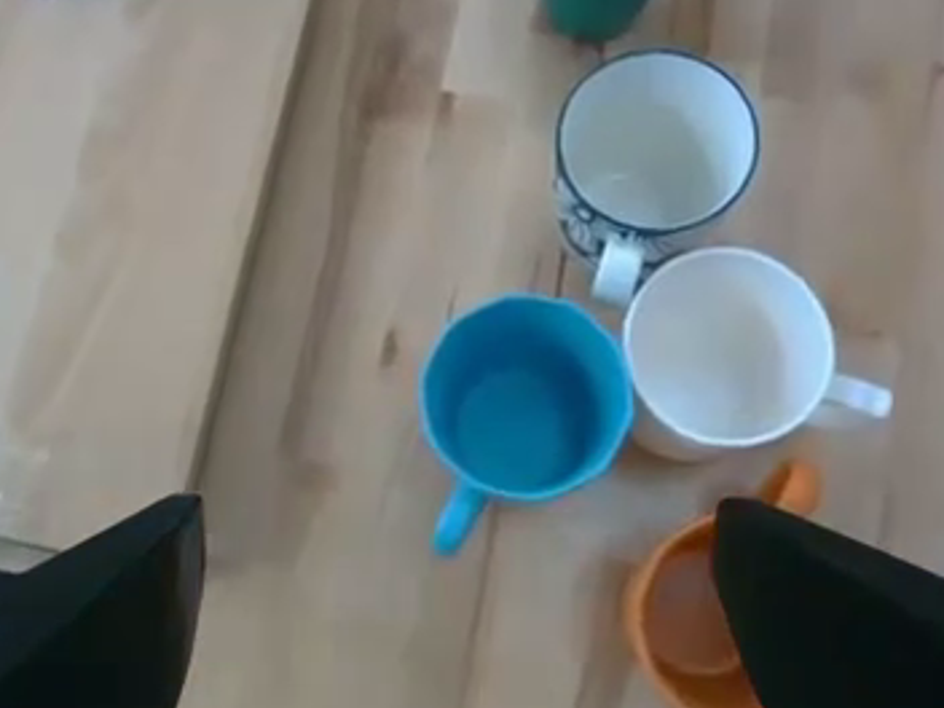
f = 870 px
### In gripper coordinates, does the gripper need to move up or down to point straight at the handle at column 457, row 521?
down

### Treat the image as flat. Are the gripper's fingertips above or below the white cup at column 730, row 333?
below

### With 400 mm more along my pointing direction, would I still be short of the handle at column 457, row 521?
no

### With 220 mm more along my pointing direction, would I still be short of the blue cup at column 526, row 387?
yes

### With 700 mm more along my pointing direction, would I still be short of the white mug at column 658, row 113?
no

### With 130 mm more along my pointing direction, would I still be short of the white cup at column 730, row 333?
yes

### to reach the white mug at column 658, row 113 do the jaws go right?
yes

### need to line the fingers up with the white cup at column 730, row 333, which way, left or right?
right

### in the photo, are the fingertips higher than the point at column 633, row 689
yes

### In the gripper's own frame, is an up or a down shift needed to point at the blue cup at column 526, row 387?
down

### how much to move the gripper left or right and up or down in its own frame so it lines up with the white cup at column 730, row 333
140 mm to the right, 54 mm down

